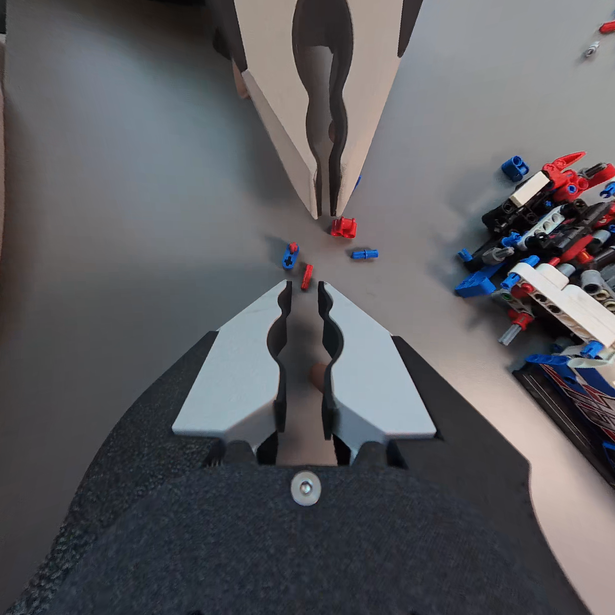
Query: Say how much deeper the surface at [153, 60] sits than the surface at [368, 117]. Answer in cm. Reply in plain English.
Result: 5.0 cm, approximately.
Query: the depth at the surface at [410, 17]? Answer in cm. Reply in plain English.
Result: Depth: 9.6 cm.
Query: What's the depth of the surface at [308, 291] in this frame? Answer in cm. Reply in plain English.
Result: Close to 15.7 cm.
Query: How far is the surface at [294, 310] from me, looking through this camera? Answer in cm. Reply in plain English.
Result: That's 15.5 cm.
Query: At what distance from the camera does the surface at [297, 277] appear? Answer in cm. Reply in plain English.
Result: About 15.8 cm.
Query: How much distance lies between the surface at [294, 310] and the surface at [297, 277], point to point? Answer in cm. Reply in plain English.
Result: I'd say 2.0 cm.
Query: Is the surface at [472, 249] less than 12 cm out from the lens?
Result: Nope.
